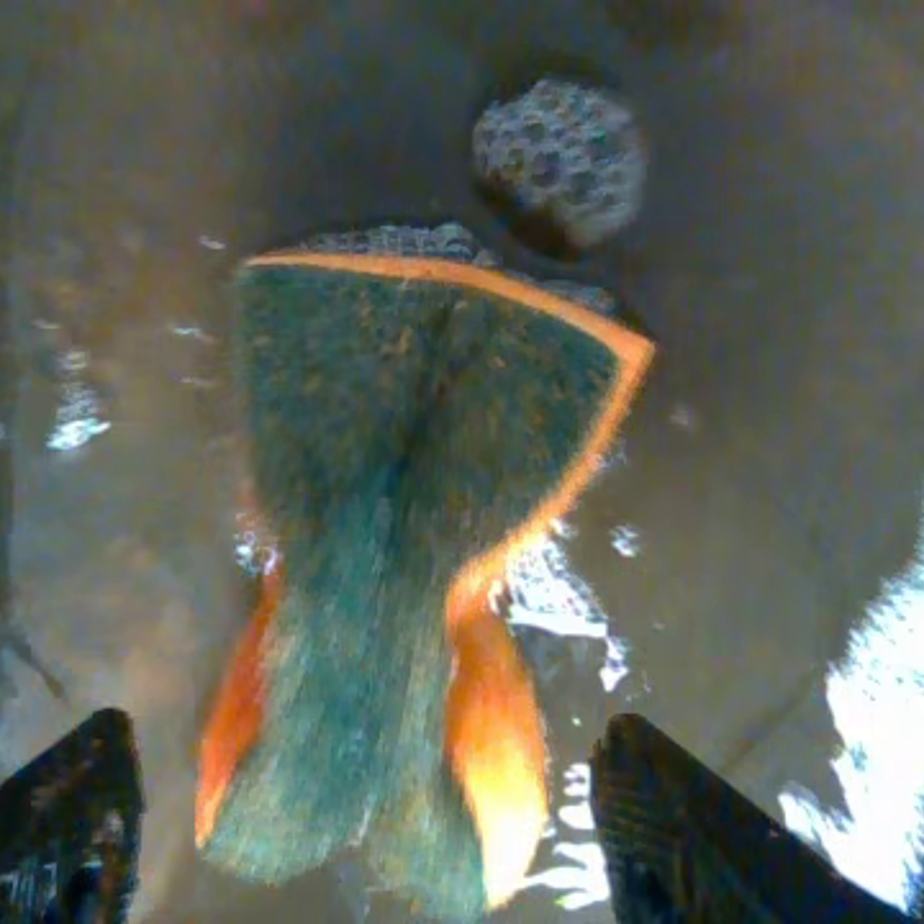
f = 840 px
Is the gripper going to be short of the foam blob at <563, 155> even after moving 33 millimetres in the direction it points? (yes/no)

Yes

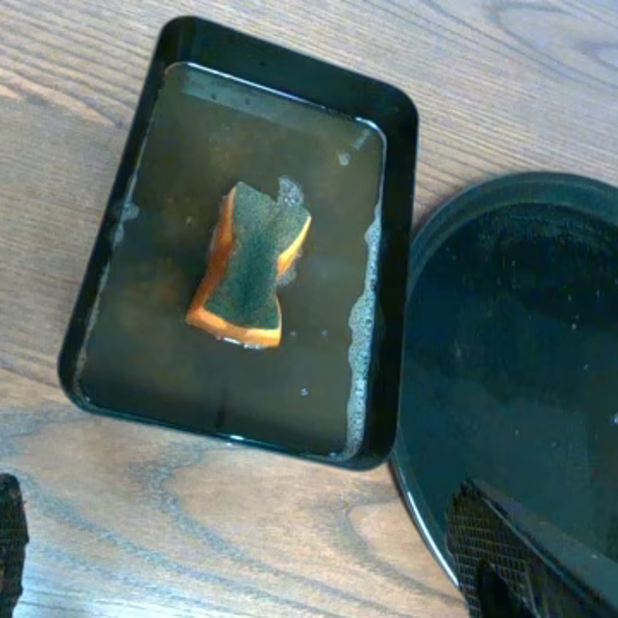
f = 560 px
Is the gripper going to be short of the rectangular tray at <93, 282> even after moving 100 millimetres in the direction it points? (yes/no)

Yes

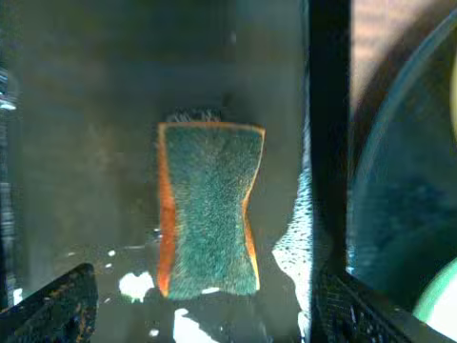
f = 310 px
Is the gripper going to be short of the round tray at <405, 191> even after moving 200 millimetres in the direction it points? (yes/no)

No

